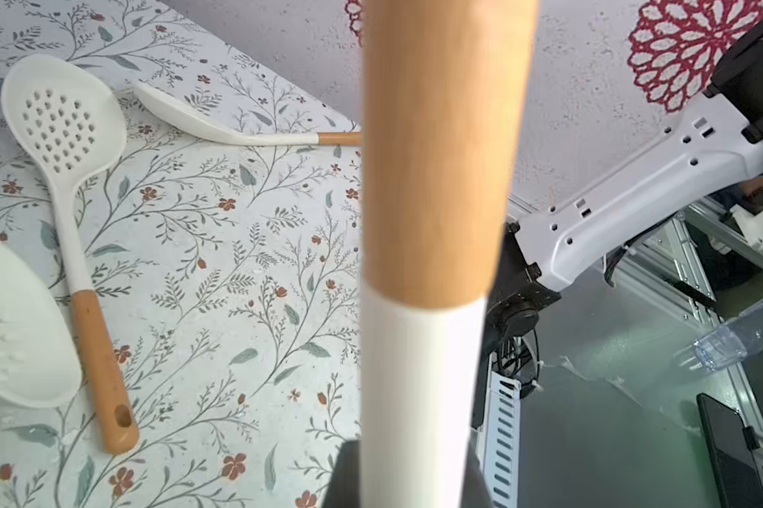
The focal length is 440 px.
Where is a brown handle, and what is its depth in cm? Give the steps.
Pixel: (114, 409)
Endpoints: (83, 290), (125, 451)
Size in pixels = √((125 − 83)² + (451 − 290)²) = 166 px
Real size ≈ 12.4 cm
Distance from the camera = focal length × real size / size in pixels = 440 × 12.4 / 166 = 32.9 cm
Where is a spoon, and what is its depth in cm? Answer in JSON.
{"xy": [174, 112], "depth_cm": 47.9}
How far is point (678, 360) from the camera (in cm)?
68.7
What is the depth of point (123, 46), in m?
0.555
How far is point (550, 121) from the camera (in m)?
0.673
